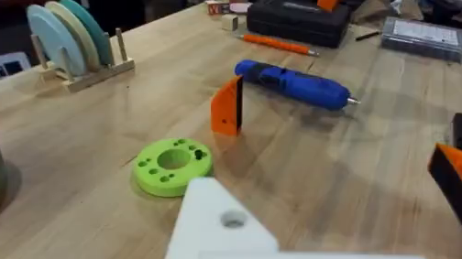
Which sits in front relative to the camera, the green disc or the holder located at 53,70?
the green disc
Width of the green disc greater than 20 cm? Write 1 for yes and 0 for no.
0
